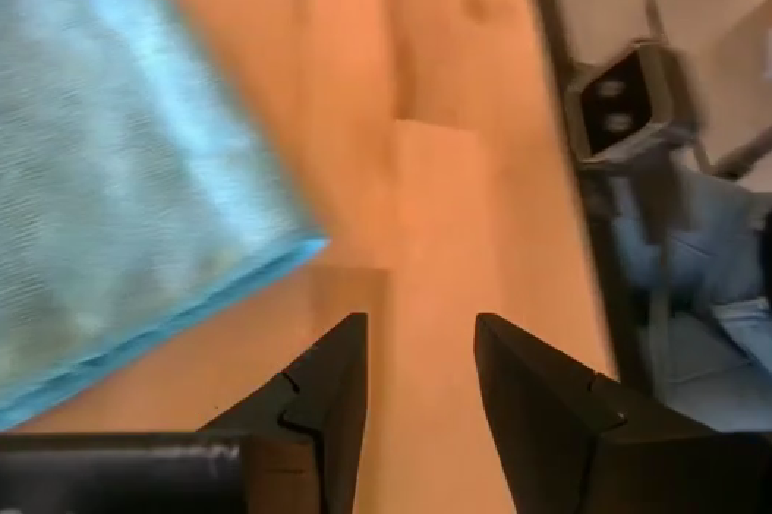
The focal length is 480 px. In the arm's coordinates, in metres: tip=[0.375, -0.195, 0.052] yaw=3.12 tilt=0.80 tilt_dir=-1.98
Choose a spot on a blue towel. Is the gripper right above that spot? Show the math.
Blue towel: at (110, 215)
Spot straight below the gripper: (351, 372)
Gap right in the image: about -0.082 m
Gap up in the image: about 0.045 m
Image right, in the arm's axes = (cos(yaw), sin(yaw)) = (cos(3.12), sin(3.12)) = (-1.000, 0.022)
Image up, in the arm's axes = (-sin(yaw), cos(yaw)) = (-0.022, -1.000)
Move = gap right * image right + gap up * image up = -0.082 * (-1.000, 0.022) + 0.045 * (-0.022, -1.000) = (0.081, -0.047) m
Goal = tip + move = (0.375, -0.195) + (0.081, -0.047) = (0.456, -0.242) m
Length of the move = sqrt(0.081^2 + (-0.047)^2) = 0.094 m
Lined up (within 0.02 m)? 0.094 >= 0.02, so no
